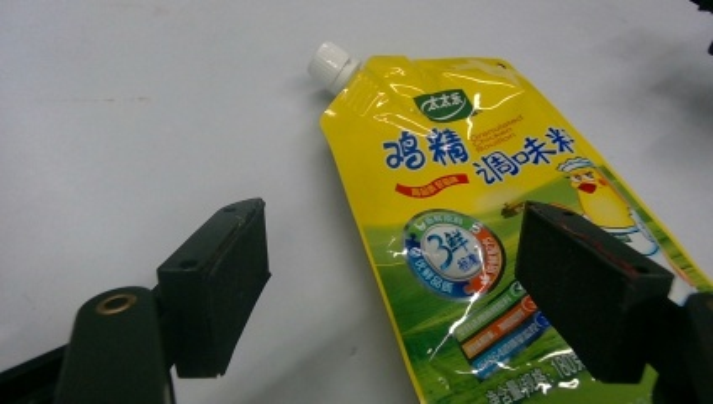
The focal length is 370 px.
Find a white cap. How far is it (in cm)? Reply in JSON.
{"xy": [333, 68], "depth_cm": 18.4}
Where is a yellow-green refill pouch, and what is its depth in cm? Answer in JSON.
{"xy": [454, 145], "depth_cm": 18.9}
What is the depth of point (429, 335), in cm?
12.8
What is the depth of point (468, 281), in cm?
14.2
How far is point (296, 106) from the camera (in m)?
0.196
